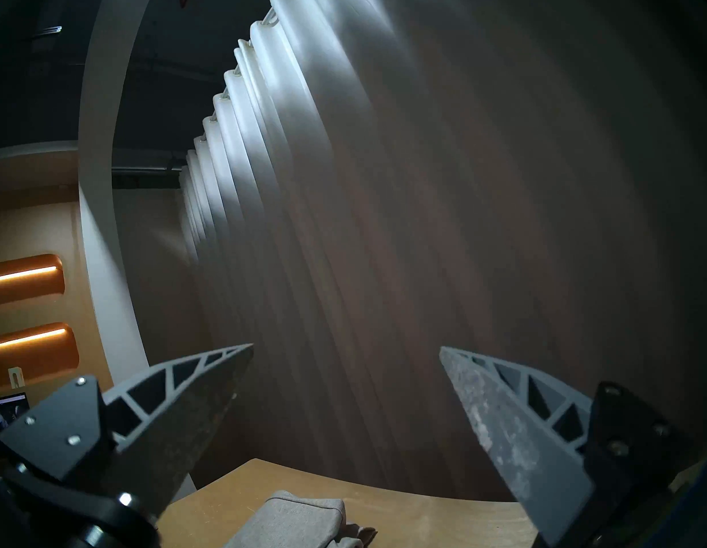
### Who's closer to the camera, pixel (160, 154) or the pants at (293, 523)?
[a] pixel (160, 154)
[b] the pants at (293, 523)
[b] the pants at (293, 523)

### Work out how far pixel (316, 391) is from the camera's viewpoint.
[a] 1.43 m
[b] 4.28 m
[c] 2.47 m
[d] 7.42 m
[a] 1.43 m

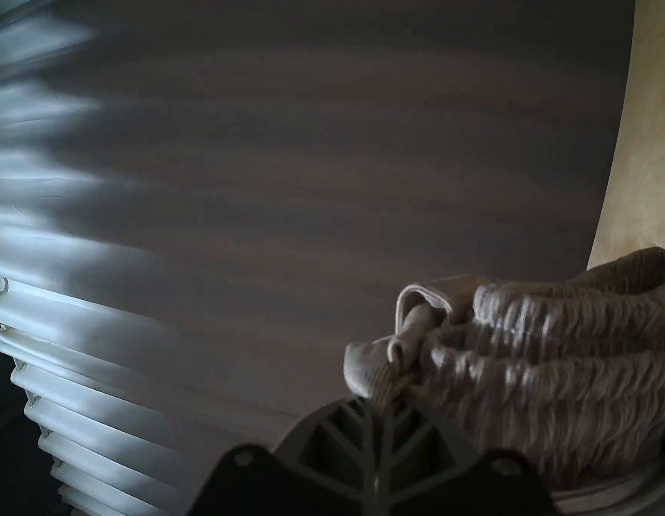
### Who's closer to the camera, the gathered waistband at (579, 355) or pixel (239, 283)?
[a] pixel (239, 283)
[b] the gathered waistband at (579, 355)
[b] the gathered waistband at (579, 355)

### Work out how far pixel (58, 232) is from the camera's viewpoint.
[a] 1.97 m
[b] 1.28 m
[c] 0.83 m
[b] 1.28 m

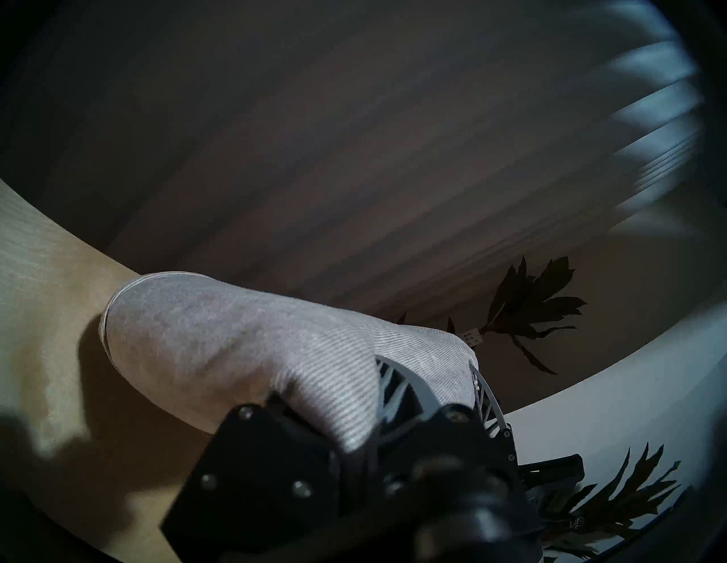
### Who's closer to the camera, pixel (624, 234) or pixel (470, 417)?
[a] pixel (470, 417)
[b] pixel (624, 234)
[a] pixel (470, 417)

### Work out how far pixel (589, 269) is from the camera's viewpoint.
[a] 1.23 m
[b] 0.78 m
[a] 1.23 m

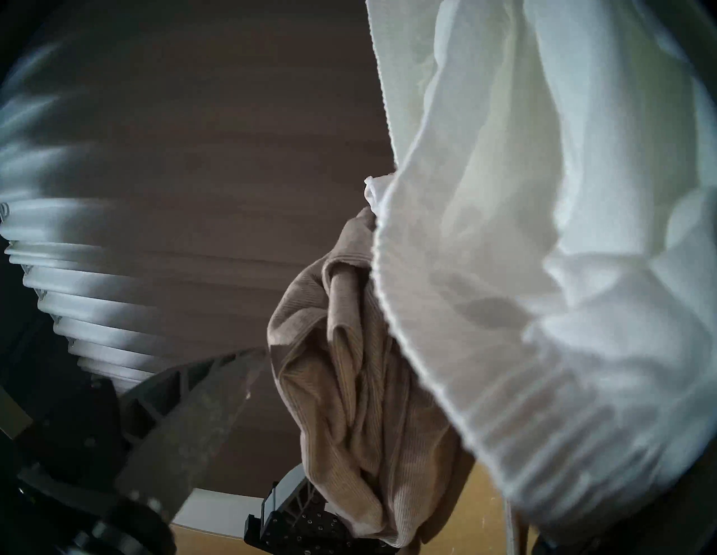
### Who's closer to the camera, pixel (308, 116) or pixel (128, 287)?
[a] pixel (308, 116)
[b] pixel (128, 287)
[a] pixel (308, 116)

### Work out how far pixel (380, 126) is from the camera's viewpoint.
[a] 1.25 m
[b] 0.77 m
[b] 0.77 m

